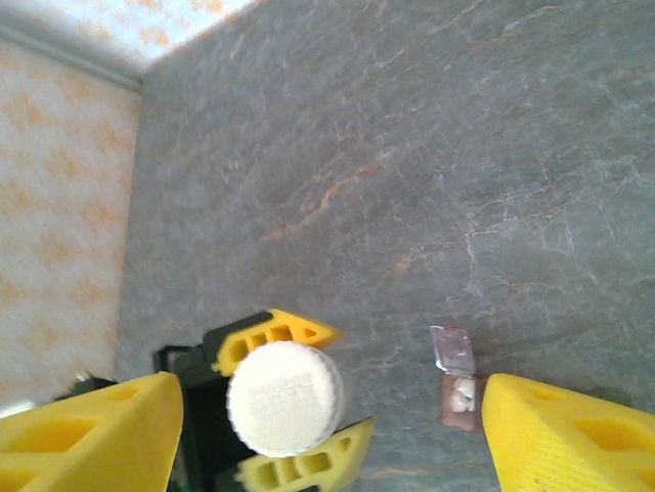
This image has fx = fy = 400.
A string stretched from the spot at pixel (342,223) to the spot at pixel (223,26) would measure 38.5 cm.
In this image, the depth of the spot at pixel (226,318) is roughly 49.7 cm.
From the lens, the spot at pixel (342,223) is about 40.1 cm away.
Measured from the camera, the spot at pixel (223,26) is 57.9 cm away.
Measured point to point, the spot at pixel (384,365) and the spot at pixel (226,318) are 22.8 cm apart.
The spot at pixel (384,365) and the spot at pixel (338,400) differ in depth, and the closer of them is the spot at pixel (338,400).
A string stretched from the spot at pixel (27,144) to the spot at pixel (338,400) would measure 72.3 cm.
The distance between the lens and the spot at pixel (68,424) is 7.0 cm.
